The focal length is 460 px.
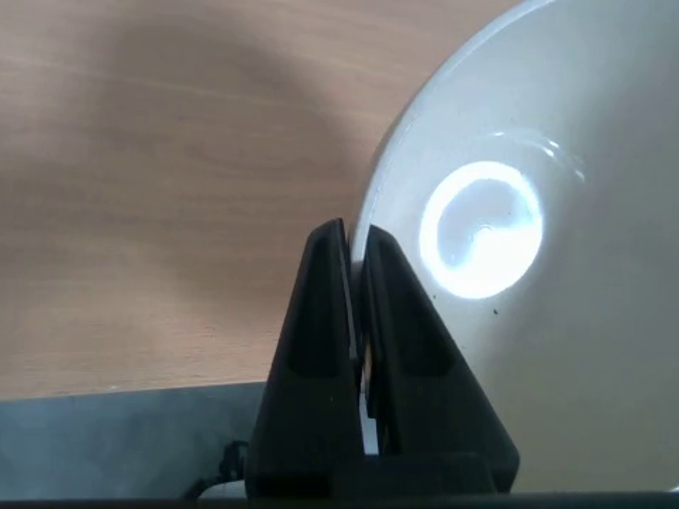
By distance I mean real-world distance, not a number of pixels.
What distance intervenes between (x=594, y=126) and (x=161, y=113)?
16.0 centimetres

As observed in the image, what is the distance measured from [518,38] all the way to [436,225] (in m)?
0.064

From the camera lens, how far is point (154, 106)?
7.17 inches

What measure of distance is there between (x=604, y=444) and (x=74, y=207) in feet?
0.648

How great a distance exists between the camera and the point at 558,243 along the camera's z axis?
178 mm

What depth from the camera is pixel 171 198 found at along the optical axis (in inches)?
6.84

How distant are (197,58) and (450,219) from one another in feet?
0.422

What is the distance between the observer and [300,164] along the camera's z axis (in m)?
0.206

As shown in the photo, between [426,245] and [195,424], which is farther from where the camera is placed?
[195,424]

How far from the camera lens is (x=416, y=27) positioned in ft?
0.886

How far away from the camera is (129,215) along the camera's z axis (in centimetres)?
16.4

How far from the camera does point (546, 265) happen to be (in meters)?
0.179

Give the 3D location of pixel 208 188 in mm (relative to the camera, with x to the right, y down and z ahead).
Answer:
(-52, -26, 182)

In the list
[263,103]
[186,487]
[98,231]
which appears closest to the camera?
[98,231]

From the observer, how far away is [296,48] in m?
0.225

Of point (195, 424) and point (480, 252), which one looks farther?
point (195, 424)

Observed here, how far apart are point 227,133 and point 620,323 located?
6.66 inches

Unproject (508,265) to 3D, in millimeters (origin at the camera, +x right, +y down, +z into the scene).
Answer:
(64, 4, 178)

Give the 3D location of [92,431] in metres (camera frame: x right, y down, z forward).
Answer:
(-0.436, 0.313, 0.783)

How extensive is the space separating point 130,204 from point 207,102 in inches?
2.28

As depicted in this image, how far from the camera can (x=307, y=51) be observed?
228 millimetres

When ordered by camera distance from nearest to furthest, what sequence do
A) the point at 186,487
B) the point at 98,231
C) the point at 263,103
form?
1. the point at 98,231
2. the point at 263,103
3. the point at 186,487

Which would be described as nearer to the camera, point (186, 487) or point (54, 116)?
point (54, 116)
